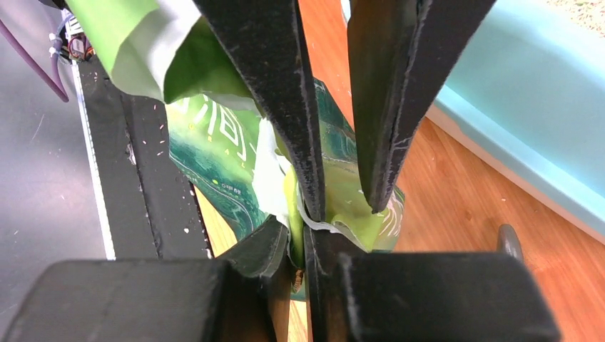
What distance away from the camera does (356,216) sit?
0.454 ft

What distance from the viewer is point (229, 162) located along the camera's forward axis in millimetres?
201

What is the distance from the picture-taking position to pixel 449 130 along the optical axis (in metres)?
0.286

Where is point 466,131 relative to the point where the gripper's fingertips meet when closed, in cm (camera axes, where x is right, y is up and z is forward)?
(13.0, 4.6, 7.7)

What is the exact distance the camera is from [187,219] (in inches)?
14.08

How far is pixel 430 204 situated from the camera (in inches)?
11.98

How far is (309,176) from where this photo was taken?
3.52 inches

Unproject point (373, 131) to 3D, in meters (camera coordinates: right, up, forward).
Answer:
(0.022, 0.011, 0.089)

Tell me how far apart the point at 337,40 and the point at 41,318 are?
384mm

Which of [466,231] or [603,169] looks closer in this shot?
[603,169]

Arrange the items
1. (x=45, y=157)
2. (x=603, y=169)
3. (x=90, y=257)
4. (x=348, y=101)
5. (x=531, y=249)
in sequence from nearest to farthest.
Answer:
(x=603, y=169) < (x=531, y=249) < (x=348, y=101) < (x=90, y=257) < (x=45, y=157)

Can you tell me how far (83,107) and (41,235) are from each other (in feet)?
0.589

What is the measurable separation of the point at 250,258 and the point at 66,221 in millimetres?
428

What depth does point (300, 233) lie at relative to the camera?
109mm

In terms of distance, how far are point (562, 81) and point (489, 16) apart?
0.053 m

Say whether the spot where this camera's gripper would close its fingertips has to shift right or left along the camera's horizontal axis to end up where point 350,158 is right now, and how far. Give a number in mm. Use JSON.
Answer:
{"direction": "right", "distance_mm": 41}

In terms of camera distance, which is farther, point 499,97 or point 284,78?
point 499,97

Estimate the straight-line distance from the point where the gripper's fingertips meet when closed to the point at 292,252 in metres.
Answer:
0.043

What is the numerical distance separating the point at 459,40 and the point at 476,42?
15.4 centimetres

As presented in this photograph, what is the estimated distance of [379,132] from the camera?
8.3cm

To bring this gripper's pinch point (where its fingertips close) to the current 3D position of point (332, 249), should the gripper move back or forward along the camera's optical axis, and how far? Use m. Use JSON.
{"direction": "back", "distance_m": 0.065}

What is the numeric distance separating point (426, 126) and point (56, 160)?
482 mm

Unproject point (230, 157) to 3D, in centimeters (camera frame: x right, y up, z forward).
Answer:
(-4.5, 0.8, 19.8)

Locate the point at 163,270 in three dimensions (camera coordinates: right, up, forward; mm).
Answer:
(-15, -11, 34)

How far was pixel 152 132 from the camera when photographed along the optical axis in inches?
15.53

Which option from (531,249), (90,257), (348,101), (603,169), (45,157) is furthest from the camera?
(45,157)

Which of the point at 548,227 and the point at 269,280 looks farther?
the point at 548,227
